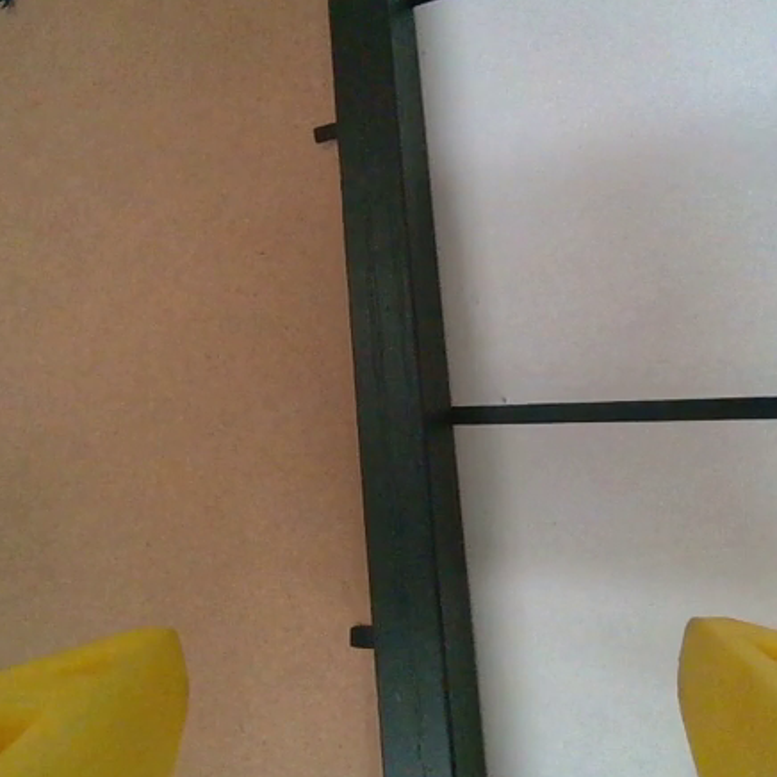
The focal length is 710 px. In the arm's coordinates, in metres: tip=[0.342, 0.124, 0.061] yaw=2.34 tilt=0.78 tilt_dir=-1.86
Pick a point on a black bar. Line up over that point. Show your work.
Black bar: pixel (416, 546)
Where the gripper would land: (537, 621)
Error right in the image ≈ -0.022 m
Error up in the image ≈ 0.014 m
Image right, in the arm's axes = (cos(yaw), sin(yaw)) = (cos(2.34), sin(2.34)) = (-0.696, 0.718)
Image up, in the arm's axes = (-sin(yaw), cos(yaw)) = (-0.718, -0.696)
Move = error right × image right + error up × image up = -0.022 × (-0.696, 0.718) + 0.014 × (-0.718, -0.696) = (0.005, -0.026) m
New position = tip + move = (0.342, 0.124) + (0.005, -0.026) = (0.347, 0.098) m
Length of the move = √(0.005² + (-0.026)²) = 0.026 m
Already lined up (within 0.02 m)? 0.026 ≥ 0.02, so no
